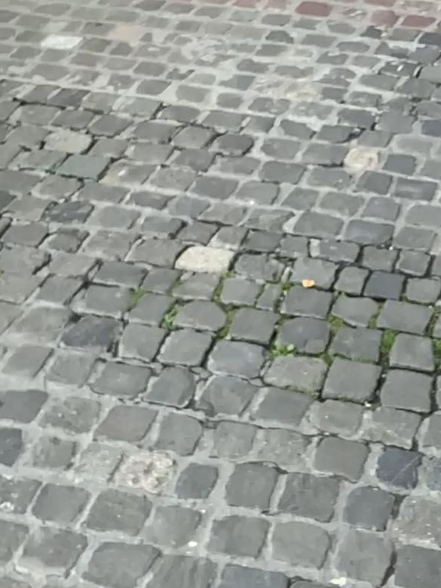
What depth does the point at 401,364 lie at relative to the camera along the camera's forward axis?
7.56 ft

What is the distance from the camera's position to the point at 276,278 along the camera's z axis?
2.55 m

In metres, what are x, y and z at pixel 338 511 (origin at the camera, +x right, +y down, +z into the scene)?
(0.19, 0.36, 2.00)

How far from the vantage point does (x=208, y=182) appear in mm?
2885

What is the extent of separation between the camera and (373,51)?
3464 millimetres

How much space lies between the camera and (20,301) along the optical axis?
251 cm

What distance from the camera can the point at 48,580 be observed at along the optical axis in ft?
6.26

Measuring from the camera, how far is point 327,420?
2183mm

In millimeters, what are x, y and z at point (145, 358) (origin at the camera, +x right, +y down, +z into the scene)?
(-141, 122, 2346)

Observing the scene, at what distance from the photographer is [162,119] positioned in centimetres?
315

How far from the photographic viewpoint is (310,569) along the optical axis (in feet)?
6.25
